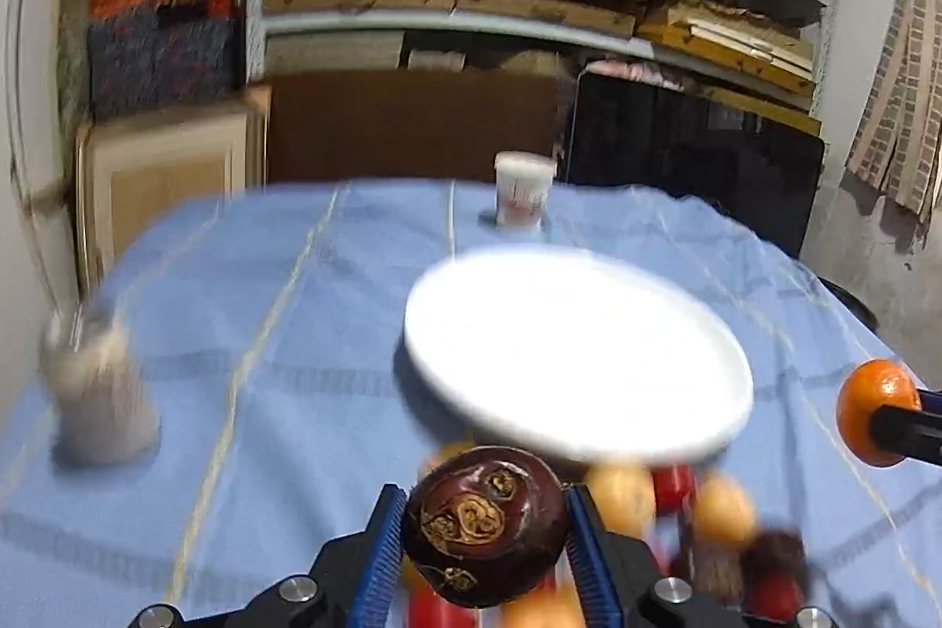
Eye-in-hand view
After turning the picture upside down, would the dark brown fruit at x=488, y=519 end up nearer the top edge than the paper cup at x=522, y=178?
[a] no
[b] yes
Answer:
[b]
Under the convention that brightness falls off with distance from the lens in a depth image, which object shows up more dimly, the dark brown fruit at x=488, y=519 or the paper cup?
[a] the paper cup
[b] the dark brown fruit
Answer:
[a]
If the paper cup and the dark brown fruit at x=488, y=519 swapped places, would the paper cup end up farther from the camera than it is now?
[a] no
[b] yes
Answer:
[a]
